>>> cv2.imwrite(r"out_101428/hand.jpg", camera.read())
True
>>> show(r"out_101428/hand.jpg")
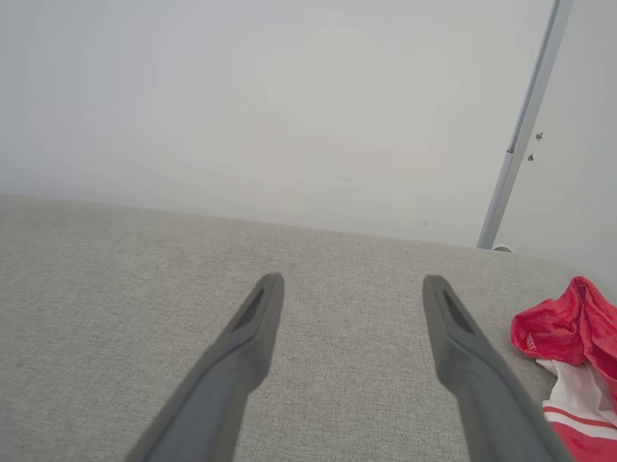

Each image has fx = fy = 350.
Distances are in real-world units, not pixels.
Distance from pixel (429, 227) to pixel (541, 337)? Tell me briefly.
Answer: About 366 millimeters, straight-line.
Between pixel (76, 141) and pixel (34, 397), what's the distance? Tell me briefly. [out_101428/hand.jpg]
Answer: Just about 520 millimeters.
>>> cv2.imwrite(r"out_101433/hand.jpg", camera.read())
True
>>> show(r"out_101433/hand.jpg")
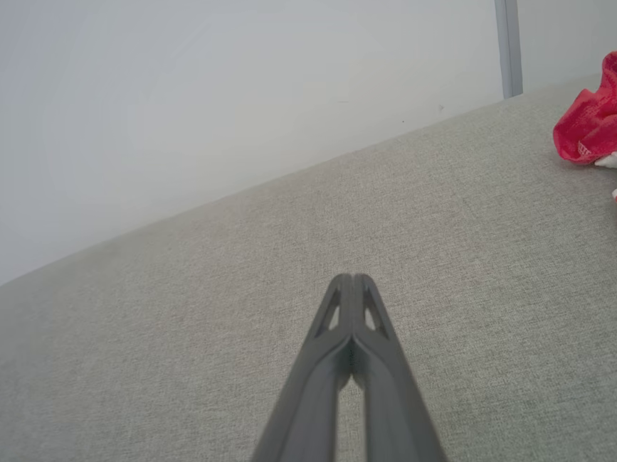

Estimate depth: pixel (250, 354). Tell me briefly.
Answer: 227 millimeters or so.
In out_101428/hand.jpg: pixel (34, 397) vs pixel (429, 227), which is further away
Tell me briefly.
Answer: Farther: pixel (429, 227)
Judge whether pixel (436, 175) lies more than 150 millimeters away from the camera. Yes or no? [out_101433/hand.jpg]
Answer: yes
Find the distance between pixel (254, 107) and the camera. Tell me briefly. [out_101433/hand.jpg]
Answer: Maybe 567 millimeters.
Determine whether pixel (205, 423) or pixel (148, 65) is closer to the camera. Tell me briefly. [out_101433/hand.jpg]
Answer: Going with pixel (205, 423).
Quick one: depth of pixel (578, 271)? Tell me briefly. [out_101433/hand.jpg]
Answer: That's 174 millimeters.
